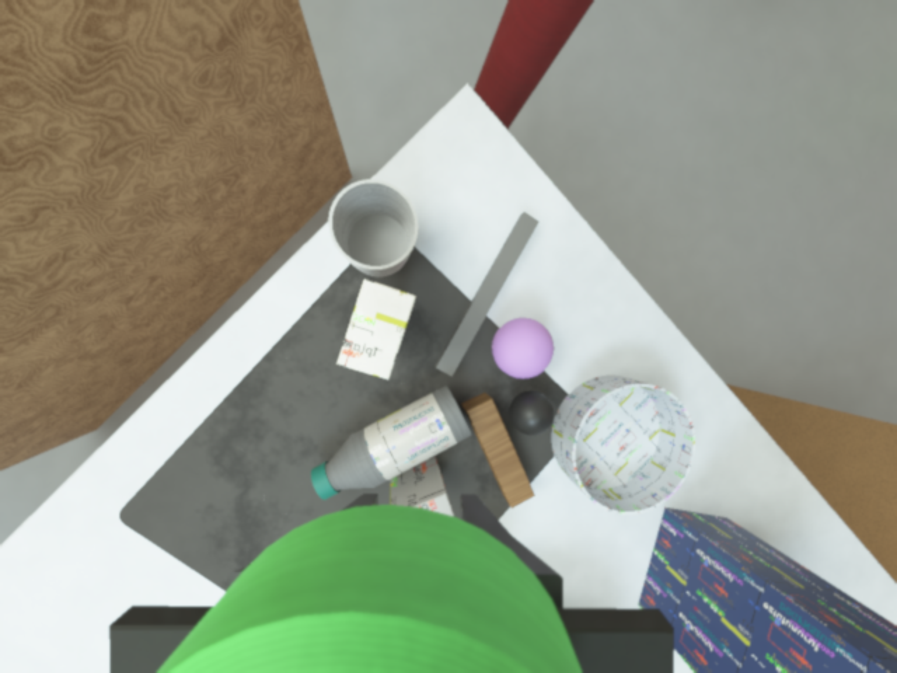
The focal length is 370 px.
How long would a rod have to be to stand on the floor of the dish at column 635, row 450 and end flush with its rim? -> 45 mm
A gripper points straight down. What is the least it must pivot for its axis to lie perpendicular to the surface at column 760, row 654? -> 90 degrees
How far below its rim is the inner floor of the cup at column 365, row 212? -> 85 mm
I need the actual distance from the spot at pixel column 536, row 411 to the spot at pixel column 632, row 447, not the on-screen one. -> 145 mm
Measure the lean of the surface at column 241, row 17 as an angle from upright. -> 0 degrees
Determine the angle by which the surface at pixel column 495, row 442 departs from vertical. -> 90 degrees
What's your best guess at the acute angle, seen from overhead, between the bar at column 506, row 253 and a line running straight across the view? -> 60 degrees
